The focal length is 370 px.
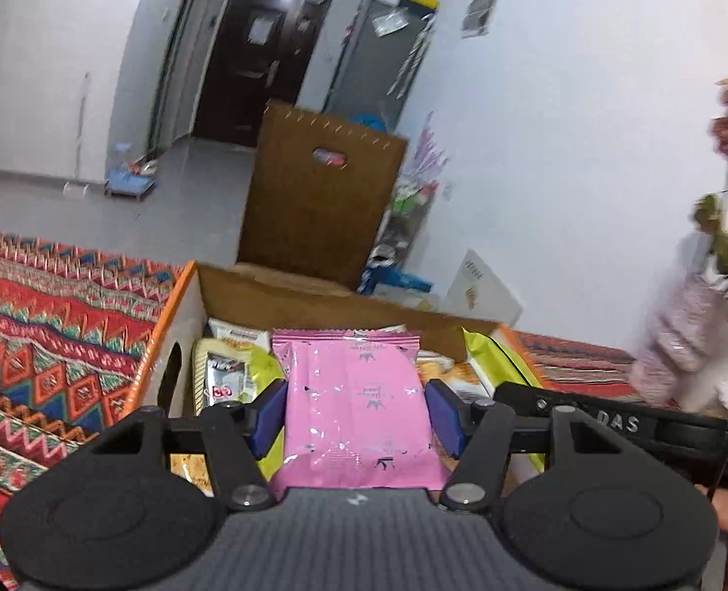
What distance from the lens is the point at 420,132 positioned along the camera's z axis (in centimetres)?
216.2

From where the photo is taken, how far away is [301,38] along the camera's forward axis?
11.382ft

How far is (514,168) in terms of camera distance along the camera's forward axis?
1.246m

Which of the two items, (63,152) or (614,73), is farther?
(63,152)

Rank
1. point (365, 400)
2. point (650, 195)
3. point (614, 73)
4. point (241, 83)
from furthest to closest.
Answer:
point (241, 83) > point (614, 73) > point (650, 195) > point (365, 400)

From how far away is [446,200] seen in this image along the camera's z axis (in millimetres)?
1708

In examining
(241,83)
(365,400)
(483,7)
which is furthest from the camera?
(241,83)

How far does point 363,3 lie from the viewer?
6.779 ft

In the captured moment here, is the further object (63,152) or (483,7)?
(63,152)

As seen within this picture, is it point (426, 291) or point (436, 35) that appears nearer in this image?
point (426, 291)

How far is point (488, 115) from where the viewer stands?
145.0 cm

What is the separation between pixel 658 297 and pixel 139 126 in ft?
10.662

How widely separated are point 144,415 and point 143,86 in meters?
3.033

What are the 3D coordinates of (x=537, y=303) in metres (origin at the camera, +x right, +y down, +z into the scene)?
(0.529, 0.025, 1.044)

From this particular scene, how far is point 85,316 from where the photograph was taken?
0.915 ft

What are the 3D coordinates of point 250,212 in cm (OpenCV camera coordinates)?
(-29.8, -22.0, 92.7)

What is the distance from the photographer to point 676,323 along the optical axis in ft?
1.495

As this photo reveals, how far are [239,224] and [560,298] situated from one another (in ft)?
6.487

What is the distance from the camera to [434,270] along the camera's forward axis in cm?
171.3

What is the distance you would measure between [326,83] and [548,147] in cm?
356.0

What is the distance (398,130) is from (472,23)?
1064 mm

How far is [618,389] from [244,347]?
0.583m

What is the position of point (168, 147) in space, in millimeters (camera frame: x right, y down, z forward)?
(-2032, -1541, 3251)
